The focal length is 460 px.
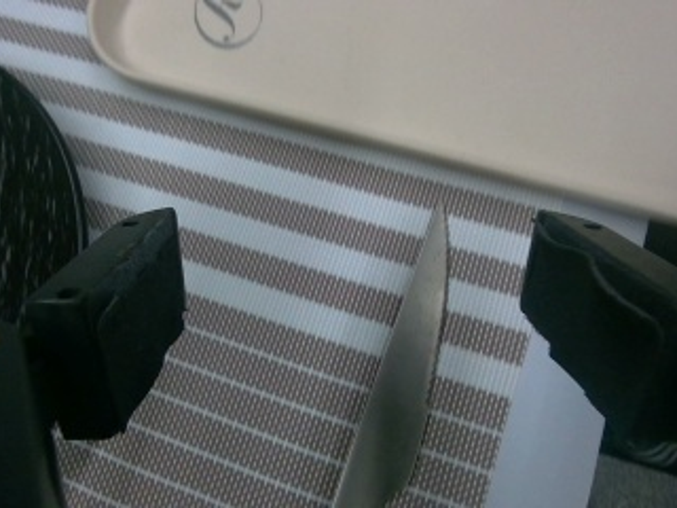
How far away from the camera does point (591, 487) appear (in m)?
0.149

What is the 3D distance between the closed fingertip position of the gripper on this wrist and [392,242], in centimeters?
6.1

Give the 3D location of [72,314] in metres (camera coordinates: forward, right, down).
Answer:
(0.067, -0.040, 0.009)

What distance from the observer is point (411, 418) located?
0.155 meters

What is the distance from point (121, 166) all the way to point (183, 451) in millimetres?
114

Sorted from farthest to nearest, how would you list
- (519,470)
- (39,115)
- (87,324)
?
1. (39,115)
2. (519,470)
3. (87,324)

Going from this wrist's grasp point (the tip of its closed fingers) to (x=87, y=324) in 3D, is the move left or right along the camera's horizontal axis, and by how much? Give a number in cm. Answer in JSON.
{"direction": "left", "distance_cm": 4.4}

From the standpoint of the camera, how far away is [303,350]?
16.5cm

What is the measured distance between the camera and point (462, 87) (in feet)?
0.595

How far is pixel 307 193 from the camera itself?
0.177 metres

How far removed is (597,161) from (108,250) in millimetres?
168

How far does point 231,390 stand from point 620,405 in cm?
12.2

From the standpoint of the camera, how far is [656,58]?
0.592 ft

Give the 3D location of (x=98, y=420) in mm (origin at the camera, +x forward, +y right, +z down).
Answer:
(74, -39, 27)

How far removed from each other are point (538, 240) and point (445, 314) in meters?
0.067

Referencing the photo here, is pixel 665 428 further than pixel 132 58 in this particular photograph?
No

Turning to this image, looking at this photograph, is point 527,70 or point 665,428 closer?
point 665,428

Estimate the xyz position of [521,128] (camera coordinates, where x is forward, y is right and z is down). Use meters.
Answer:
(0.177, 0.069, -0.048)

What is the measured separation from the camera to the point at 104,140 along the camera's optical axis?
0.615 ft

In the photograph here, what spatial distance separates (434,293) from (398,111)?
7.3 centimetres

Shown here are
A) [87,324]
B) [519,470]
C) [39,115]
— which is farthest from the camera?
[39,115]

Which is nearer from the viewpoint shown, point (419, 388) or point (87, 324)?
point (87, 324)

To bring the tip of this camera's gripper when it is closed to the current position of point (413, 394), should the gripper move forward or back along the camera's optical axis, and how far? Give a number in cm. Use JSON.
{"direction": "forward", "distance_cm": 4.5}

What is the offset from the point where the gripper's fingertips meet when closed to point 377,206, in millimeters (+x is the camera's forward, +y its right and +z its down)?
(62, 9, -20)

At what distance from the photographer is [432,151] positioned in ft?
0.573

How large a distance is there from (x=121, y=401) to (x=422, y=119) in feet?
0.481

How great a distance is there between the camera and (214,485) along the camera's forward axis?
0.156 m
